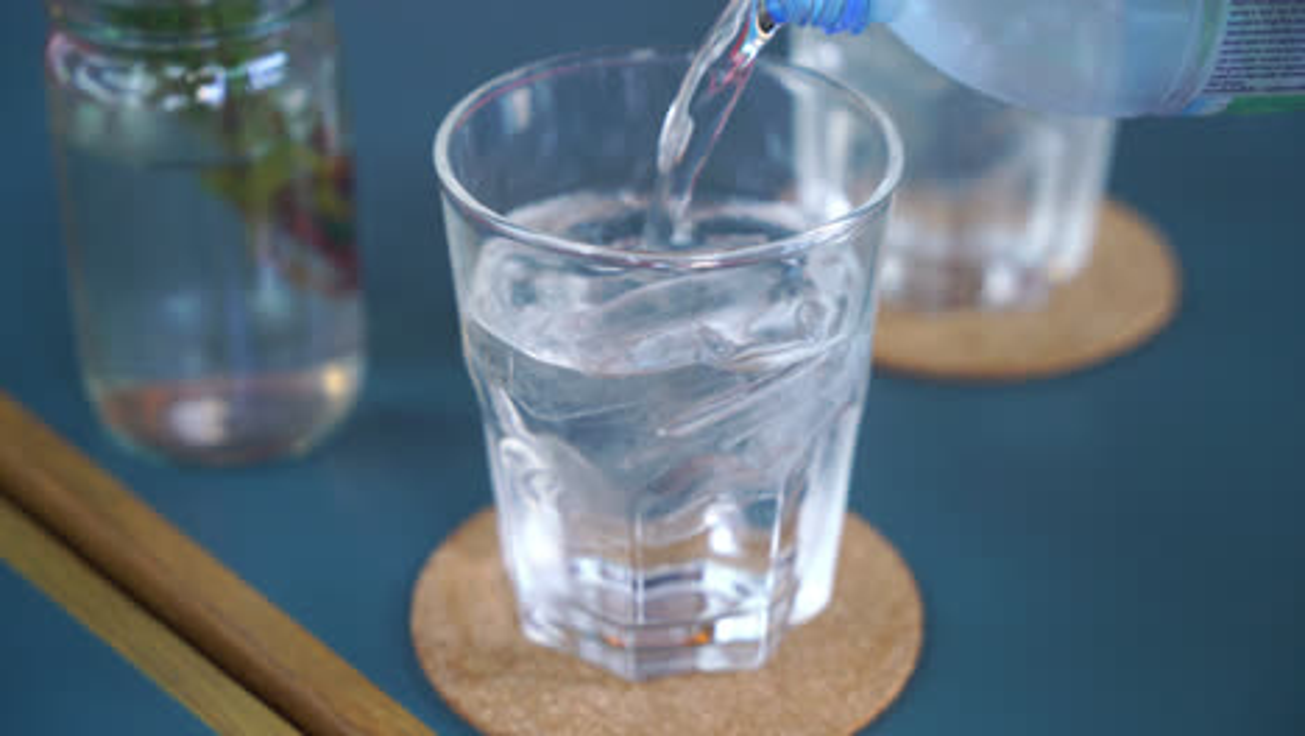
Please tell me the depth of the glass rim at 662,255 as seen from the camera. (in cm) About 41.4 centimeters.
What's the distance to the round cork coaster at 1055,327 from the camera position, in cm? About 58.3 centimeters.
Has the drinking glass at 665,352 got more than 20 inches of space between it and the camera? No.
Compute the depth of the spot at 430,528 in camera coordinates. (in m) About 0.526 meters.
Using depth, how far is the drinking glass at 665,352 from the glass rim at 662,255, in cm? About 2.9 centimeters.
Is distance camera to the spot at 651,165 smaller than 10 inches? No.
